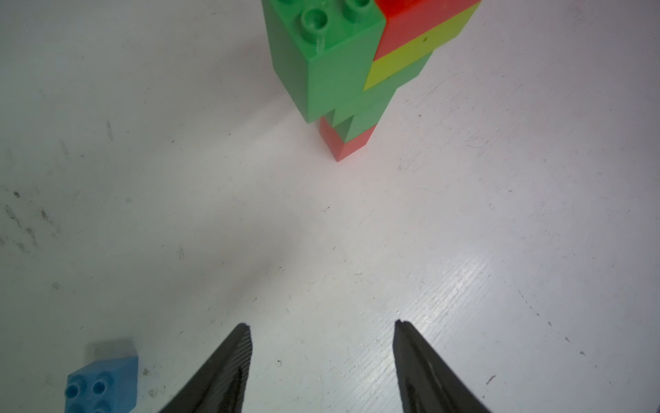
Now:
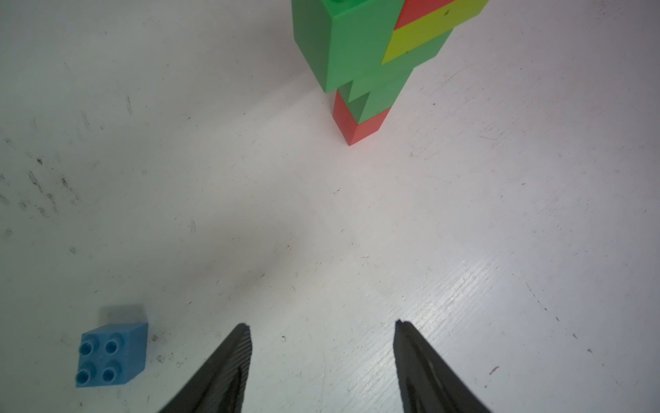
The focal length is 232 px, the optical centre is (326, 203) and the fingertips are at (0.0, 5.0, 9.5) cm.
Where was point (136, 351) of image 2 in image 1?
[126, 388]
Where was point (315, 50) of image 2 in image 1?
[295, 86]
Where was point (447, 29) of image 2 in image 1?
[426, 53]
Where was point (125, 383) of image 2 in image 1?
out of view
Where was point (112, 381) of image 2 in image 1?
out of view
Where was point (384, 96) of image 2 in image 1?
[369, 116]
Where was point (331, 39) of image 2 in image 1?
[309, 79]
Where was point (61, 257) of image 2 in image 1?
[43, 294]
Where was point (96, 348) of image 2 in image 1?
[83, 389]
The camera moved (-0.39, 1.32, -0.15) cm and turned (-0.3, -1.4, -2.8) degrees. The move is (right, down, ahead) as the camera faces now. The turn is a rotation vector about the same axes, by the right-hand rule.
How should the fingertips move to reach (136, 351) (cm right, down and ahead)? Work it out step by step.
Same point in image 1: (126, 388)
Lens distortion: small, but non-square pixels can throw off triangulation
Depth by eye: about 16.4 cm
Right of the camera: about -13.5 cm
Down from the camera: about 9.8 cm
Offset = (right, down, depth) - fingertips = (-13.5, 9.8, 16.4) - (0.0, 5.0, 9.5) = (-13.5, 4.8, 6.9) cm
Between the fingers? no
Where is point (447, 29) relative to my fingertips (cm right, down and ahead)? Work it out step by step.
Same point in image 1: (426, 53)
Lens distortion: small
With the camera's turn undone = (426, 53) rotated by (0.3, 1.4, 2.8) degrees = (441, 55)
Parallax in y = 55 - 29 = 26 px
Pixels from centre = 55 - 203 = -148 px
Depth = (focal length * move down - pixels from centre * move ahead) / parallax = (232 * 1.32 - (-148) * (-0.15)) / 26 = (306.24 - 22.2) / 26 = 284.04 / 26 = 10.9 cm
Right of the camera: about 5.7 cm
Down from the camera: about -7.7 cm
Offset = (right, down, depth) - fingertips = (5.7, -7.7, 10.9) - (0.0, 5.0, 9.5) = (5.7, -12.7, 1.4) cm
Between the fingers? no
